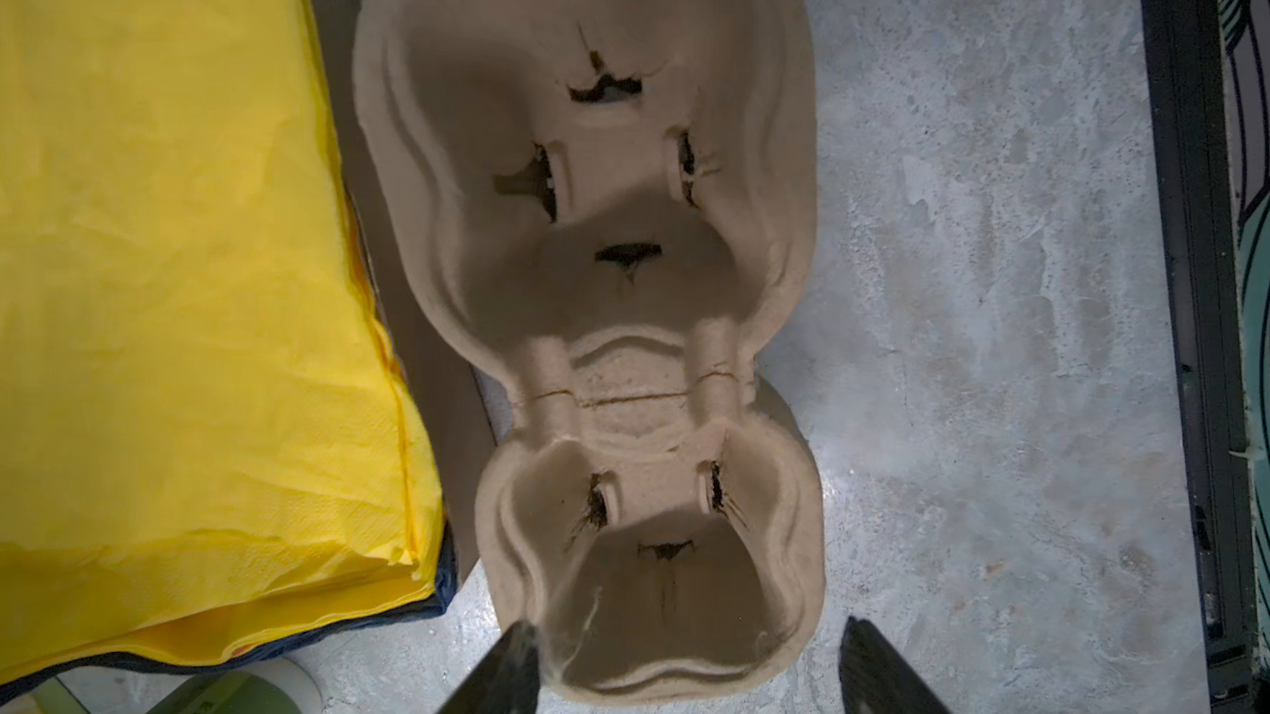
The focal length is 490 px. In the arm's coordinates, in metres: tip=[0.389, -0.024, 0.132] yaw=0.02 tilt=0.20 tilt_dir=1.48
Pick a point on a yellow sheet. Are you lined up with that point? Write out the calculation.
Yellow sheet: pixel (208, 499)
Where the gripper would land: (678, 452)
Offset right in the picture ≈ -0.169 m
Offset up in the picture ≈ -0.014 m
Picture right, in the arm's axes = (cos(yaw), sin(yaw)) = (cos(0.02), sin(0.02)) = (1.000, 0.020)
Picture up, in the arm's axes = (-sin(yaw), cos(yaw)) = (-0.020, 1.000)
Move = offset right · picture right + offset up · picture up = -0.169 · (1.000, 0.020) + (-0.014) · (-0.020, 1.000) = (-0.169, -0.017) m
New position = tip + move = (0.389, -0.024) + (-0.169, -0.017) = (0.220, -0.041) m
Distance to move = √((-0.169)² + (-0.017)²) = 0.170 m
Lined up (within 0.02 m)? 0.170 ≥ 0.02, so no
